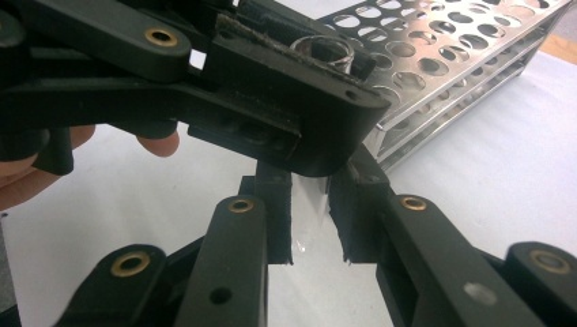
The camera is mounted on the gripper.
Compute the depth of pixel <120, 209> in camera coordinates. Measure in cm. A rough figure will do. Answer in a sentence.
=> The distance from the camera to pixel <120, 209> is 20 cm.
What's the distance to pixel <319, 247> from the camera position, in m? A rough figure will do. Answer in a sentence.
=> Pixel <319, 247> sits 0.18 m from the camera.
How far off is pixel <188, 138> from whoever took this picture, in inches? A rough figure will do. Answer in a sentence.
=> Pixel <188, 138> is at a depth of 9 in.
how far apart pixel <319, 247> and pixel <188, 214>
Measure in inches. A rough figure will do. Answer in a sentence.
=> Pixel <319, 247> and pixel <188, 214> sit about 3 in from each other.
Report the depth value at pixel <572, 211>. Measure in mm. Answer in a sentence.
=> The range from the camera to pixel <572, 211> is 200 mm.
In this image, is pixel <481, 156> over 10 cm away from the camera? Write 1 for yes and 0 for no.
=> 1
